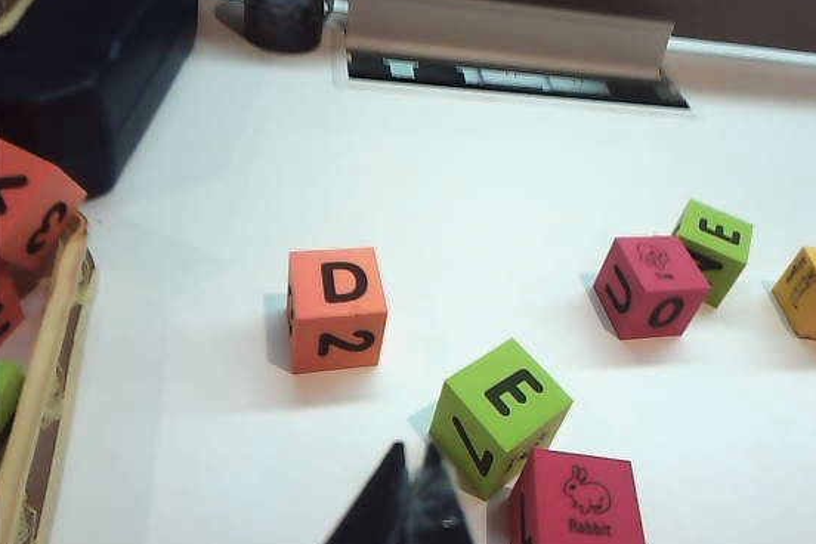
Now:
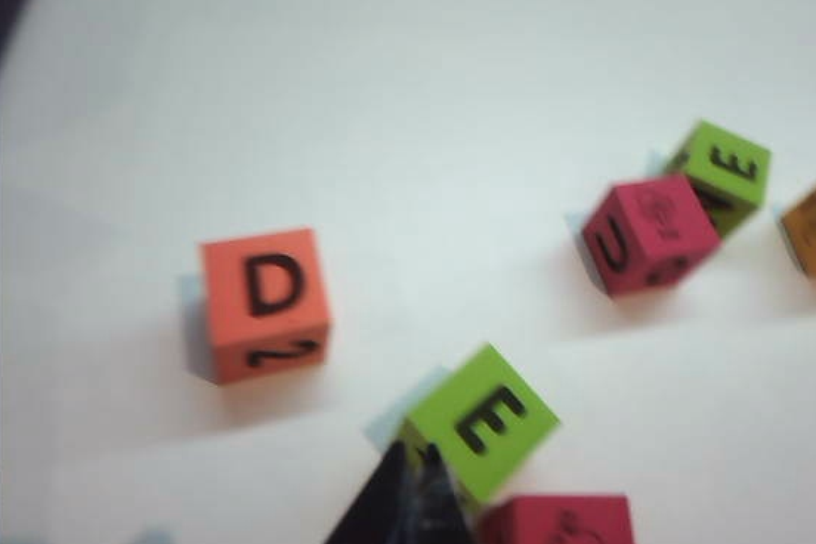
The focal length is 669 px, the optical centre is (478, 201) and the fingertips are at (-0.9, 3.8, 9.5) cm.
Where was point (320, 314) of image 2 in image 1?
[378, 304]
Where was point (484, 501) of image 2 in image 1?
[508, 451]
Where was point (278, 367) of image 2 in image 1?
[342, 361]
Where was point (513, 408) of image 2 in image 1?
[533, 386]
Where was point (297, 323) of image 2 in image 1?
[361, 309]
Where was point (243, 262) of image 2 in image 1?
[321, 265]
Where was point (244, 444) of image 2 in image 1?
[311, 420]
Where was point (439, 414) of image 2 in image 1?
[473, 384]
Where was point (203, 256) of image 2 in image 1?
[292, 260]
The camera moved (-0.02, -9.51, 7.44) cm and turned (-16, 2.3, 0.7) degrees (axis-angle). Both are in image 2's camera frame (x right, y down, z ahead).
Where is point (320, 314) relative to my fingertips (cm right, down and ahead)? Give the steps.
Same point in image 1: (378, 304)
Lens distortion: small
With the camera's turn undone = (378, 304) rotated by (16, -2.3, -0.7) degrees = (351, 117)
Parallax in y = 117 - 314 = -197 px
Pixels from centre = 117 - 201 = -84 px
Depth = (focal length · move down - pixels from centre · move ahead) / parallax = (669 · (-9.51) - (-84) · 7.44) / (-197) = (-6362.19 - (-624.96)) / (-197) = -5737.23 / (-197) = 29.1 cm
Right of the camera = (x - centre x) · depth / focal length = (320 - 478) · 29.1 / 669 = -6.9 cm
Down from the camera = (y - centre y) · depth / focal length = (314 - 201) · 29.1 / 669 = 4.9 cm
Offset = (right, down, depth) - fingertips = (-6.9, 4.9, 29.1) - (-0.9, 3.8, 9.5) = (-6.0, 1.1, 19.6) cm
Would closing now pinch that exact spot? no
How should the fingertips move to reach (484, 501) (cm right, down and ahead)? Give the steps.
Same point in image 1: (508, 451)
Lens distortion: small
With the camera's turn undone = (508, 451) rotated by (16, -2.3, -0.7) degrees = (482, 253)
Parallax in y = 253 - 501 = -248 px
Pixels from centre = 253 - 201 = 52 px
Depth = (focal length · move down - pixels from centre · move ahead) / parallax = (669 · (-9.51) - 52 · 7.44) / (-248) = (-6362.19 - 386.88) / (-248) = -6749.07 / (-248) = 27.2 cm
Right of the camera = (x - centre x) · depth / focal length = (484 - 478) · 27.2 / 669 = 0.2 cm
Down from the camera = (y - centre y) · depth / focal length = (501 - 201) · 27.2 / 669 = 12.2 cm
Offset = (right, down, depth) - fingertips = (0.2, 12.2, 27.2) - (-0.9, 3.8, 9.5) = (1.1, 8.4, 17.7) cm
Would closing now pinch that exact spot? no
